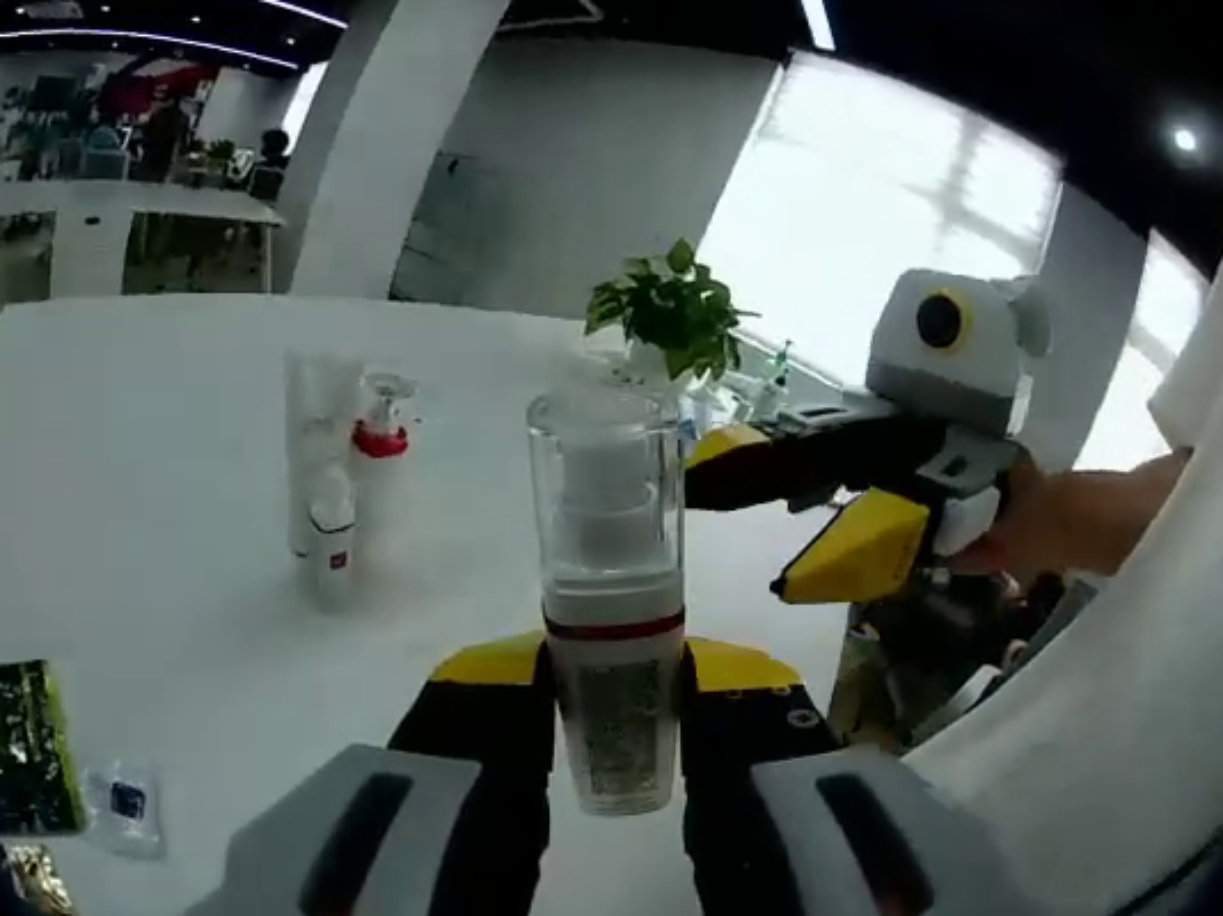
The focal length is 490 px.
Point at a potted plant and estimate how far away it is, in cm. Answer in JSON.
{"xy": [674, 310], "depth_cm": 104.7}
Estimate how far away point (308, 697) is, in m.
0.23
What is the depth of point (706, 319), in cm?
105.0
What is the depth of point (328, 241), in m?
2.21
